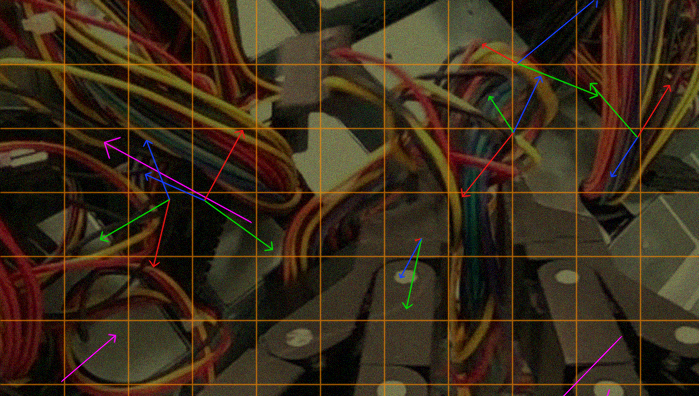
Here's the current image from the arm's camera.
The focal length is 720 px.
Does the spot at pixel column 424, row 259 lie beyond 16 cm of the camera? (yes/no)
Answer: No.
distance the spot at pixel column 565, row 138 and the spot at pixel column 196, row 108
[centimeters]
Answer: The actual distance between the spot at pixel column 565, row 138 and the spot at pixel column 196, row 108 is close to 18.6 cm.
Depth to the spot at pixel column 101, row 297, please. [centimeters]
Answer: As far as I can tell, the spot at pixel column 101, row 297 is 23.4 cm from the camera.
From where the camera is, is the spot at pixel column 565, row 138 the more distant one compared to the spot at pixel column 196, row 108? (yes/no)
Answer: Yes.
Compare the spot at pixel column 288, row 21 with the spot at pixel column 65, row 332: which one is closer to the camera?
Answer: Of the spot at pixel column 288, row 21 and the spot at pixel column 65, row 332, the shallower in depth is the spot at pixel column 65, row 332.
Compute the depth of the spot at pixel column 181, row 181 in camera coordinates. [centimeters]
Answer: The spot at pixel column 181, row 181 is at a depth of 21.9 cm.
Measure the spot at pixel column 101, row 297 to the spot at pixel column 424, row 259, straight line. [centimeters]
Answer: The Euclidean distance from the spot at pixel column 101, row 297 to the spot at pixel column 424, row 259 measures 14.5 cm.
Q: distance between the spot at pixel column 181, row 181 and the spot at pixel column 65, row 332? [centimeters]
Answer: The segment joining the spot at pixel column 181, row 181 and the spot at pixel column 65, row 332 has a length of 5.7 cm.
